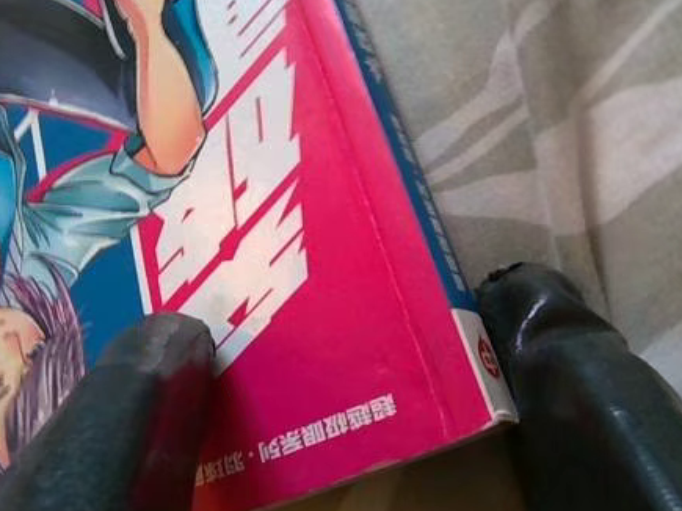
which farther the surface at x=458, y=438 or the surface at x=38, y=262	the surface at x=38, y=262
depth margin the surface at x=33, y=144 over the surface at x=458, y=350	4 centimetres
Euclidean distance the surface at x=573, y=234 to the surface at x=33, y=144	10 centimetres
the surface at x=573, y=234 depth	9 centimetres
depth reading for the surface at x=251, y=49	10 centimetres
